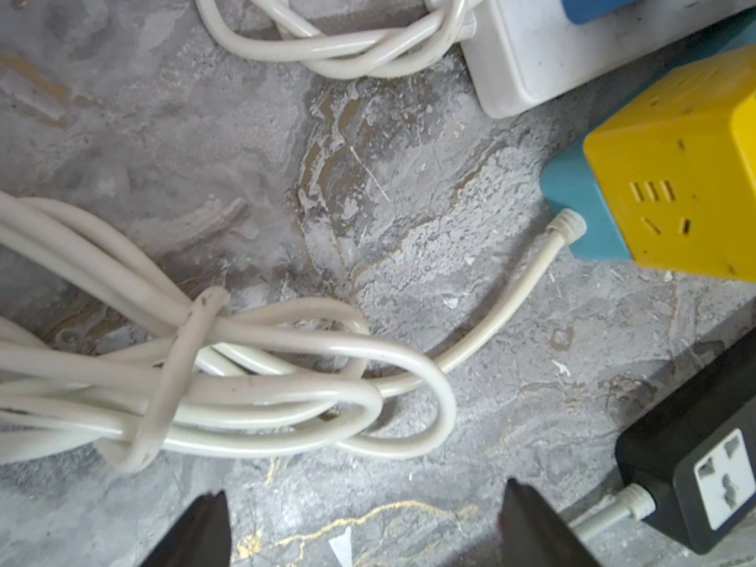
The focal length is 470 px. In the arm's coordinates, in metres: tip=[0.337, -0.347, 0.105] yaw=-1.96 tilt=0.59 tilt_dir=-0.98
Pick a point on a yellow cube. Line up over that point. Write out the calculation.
Yellow cube: pixel (747, 163)
Where the gripper would land: (297, 407)
Offset right in the picture ≈ 0.117 m
Offset up in the picture ≈ 0.072 m
Picture right, in the arm's axes = (cos(yaw), sin(yaw)) = (cos(-1.96), sin(-1.96)) = (-0.379, -0.925)
Picture up, in the arm's axes = (-sin(yaw), cos(yaw)) = (0.925, -0.379)
Move = offset right · picture right + offset up · picture up = 0.117 · (-0.379, -0.925) + 0.072 · (0.925, -0.379) = (0.022, -0.136) m
Target = tip + move = (0.337, -0.347) + (0.022, -0.136) = (0.359, -0.483) m
Length of the move = √(0.022² + (-0.136)²) = 0.138 m
Lined up to begin with (within 0.02 m)? 0.138 ≥ 0.02, so no
